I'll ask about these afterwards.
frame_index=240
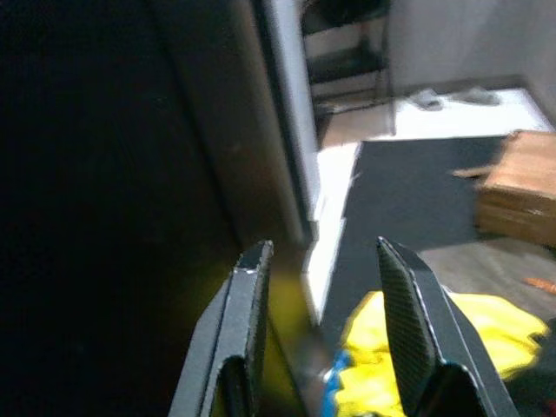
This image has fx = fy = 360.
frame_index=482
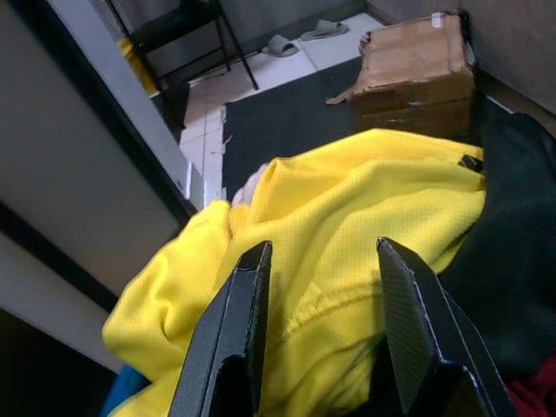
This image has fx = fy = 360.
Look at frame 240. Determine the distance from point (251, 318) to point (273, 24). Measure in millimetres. 965
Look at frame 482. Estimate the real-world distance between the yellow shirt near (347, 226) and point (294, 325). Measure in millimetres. 42
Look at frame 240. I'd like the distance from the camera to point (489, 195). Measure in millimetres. 1077
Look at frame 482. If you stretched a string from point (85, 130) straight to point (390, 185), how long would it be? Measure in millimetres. 798
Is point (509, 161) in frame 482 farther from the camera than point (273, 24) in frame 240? no
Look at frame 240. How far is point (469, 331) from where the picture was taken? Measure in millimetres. 72
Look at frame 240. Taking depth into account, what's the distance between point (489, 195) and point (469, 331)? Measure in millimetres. 1172
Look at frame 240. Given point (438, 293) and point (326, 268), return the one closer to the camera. point (438, 293)
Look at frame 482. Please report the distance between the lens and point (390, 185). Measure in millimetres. 147
